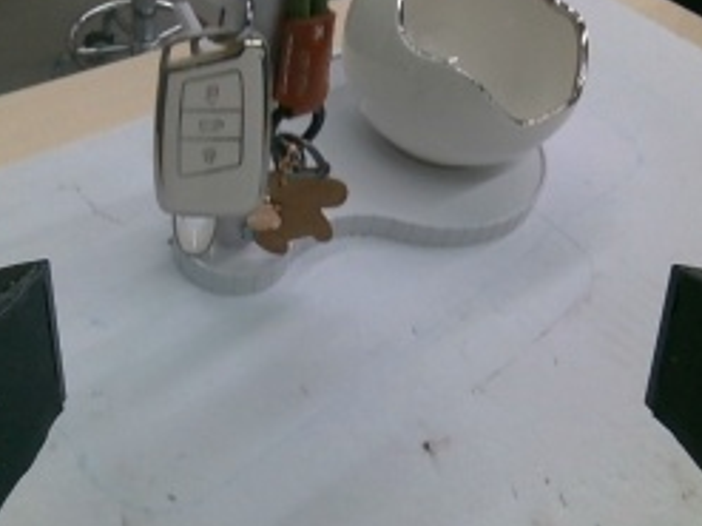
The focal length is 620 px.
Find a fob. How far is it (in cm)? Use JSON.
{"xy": [214, 89], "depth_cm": 21.0}
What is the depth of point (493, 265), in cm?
33.5
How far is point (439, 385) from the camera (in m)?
0.282
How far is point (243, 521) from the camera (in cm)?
23.1
